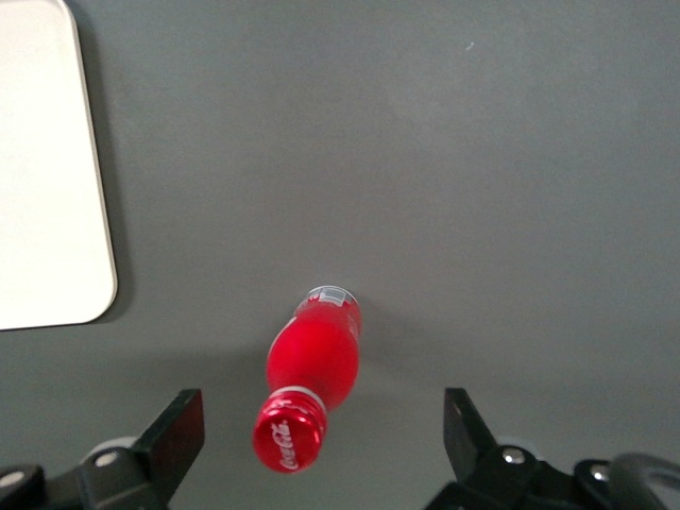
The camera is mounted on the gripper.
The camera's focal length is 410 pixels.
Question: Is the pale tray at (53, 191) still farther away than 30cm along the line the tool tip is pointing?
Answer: no

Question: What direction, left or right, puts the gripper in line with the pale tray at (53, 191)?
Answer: Hmm, left.

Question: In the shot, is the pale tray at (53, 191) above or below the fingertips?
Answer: The pale tray at (53, 191) appears above the fingertips in the shot.

